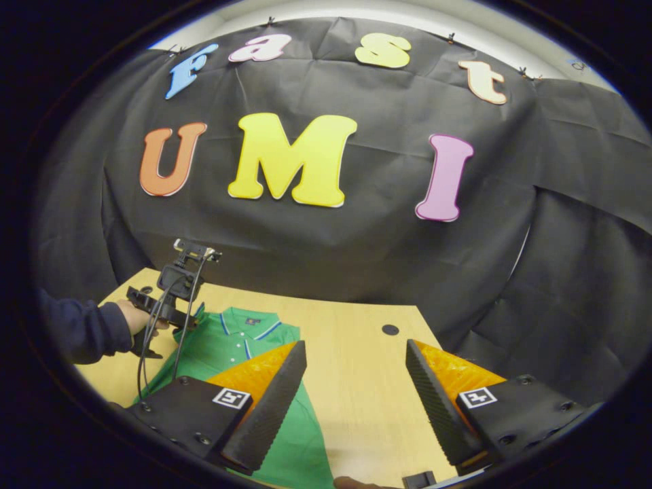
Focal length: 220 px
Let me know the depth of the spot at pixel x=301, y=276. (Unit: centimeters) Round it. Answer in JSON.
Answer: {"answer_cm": 70}
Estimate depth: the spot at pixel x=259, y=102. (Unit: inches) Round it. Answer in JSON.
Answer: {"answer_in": 21}
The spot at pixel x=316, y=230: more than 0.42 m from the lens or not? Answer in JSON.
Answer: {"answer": true}
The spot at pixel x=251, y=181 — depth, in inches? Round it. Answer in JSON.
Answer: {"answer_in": 24}
